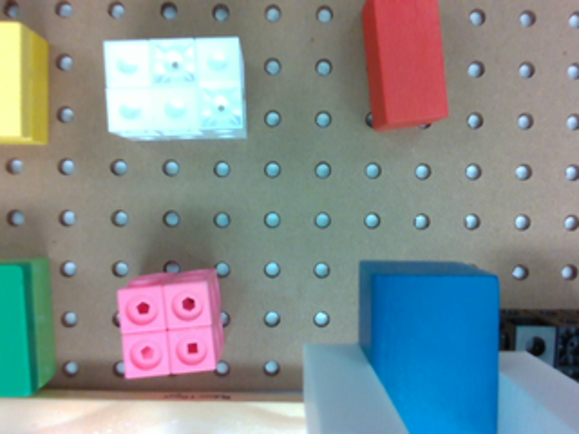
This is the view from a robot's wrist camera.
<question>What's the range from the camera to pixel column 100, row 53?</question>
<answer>26.7cm</answer>
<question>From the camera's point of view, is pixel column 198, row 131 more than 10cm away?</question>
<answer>yes</answer>
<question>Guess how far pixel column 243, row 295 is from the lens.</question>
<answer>27.4cm</answer>
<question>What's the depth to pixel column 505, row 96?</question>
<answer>27.4cm</answer>
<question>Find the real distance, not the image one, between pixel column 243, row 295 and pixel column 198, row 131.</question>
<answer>8.5cm</answer>
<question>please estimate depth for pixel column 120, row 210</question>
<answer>27.1cm</answer>
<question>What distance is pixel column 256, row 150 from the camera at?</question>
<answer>27.1cm</answer>
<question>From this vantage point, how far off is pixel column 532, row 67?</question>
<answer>27.4cm</answer>
